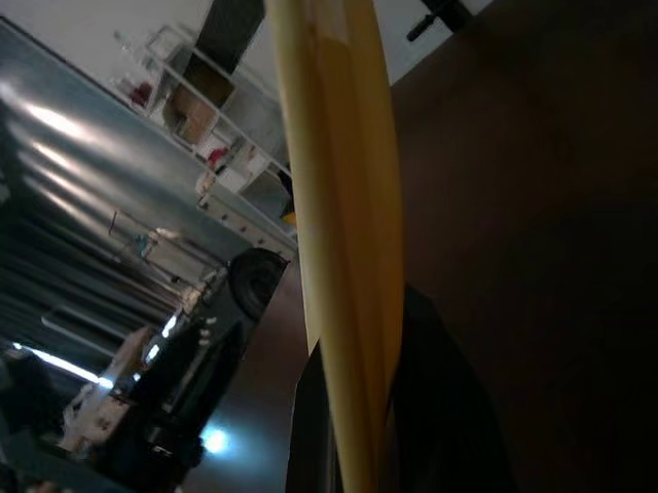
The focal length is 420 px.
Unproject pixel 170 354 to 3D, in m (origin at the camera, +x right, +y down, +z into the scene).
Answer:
(-0.103, 0.073, 0.268)

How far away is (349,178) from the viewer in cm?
7.3

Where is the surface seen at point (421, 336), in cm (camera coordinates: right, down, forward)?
(1.7, 1.8, 7.8)

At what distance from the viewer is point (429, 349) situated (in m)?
0.08

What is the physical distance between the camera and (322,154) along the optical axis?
0.07 meters

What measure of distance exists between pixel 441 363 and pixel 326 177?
0.126 feet

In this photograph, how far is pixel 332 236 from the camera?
6.9 centimetres

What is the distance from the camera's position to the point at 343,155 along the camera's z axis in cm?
7.2

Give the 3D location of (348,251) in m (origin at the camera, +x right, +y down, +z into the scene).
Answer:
(0.003, 0.002, 0.071)

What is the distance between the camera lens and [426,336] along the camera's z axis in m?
0.08

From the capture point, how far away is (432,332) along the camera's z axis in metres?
0.08

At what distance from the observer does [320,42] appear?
0.07 meters

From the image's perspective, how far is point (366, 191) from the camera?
0.08 meters
